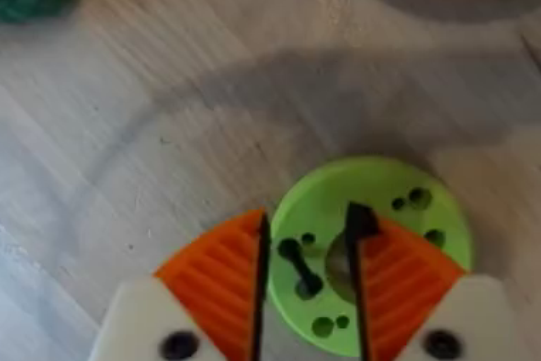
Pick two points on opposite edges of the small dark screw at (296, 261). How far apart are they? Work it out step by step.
Real size: about 2.8 cm
Edge pixels: (284, 238), (314, 294)
Apparent size = sqrt((314 - 284)^2 + (294 - 238)^2) = 64 px
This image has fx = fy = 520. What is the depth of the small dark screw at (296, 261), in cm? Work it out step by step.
Distance from the camera = focal length * real size / apparent size = 520 * 2.8 / 64 = 22.8 cm
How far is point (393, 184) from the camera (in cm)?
22.3
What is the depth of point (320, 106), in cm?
23.0
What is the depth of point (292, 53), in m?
0.225
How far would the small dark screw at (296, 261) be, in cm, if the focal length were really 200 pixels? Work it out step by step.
Distance from the camera = focal length * real size / apparent size = 200 * 2.8 / 64 = 8.8 cm
